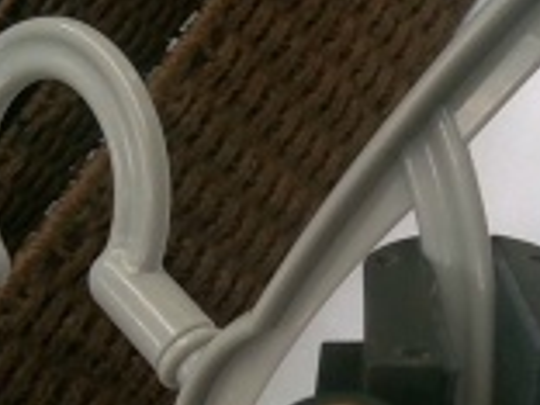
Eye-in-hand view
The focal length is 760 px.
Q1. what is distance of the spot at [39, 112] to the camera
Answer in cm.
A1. roughly 54.4 cm

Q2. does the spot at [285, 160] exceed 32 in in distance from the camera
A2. no

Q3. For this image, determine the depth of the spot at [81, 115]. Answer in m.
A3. roughly 0.558 m

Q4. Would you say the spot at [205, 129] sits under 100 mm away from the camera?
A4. no

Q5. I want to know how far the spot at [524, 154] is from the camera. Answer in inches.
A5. roughly 13.0 in

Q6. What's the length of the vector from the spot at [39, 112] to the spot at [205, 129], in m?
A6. roughly 0.250 m

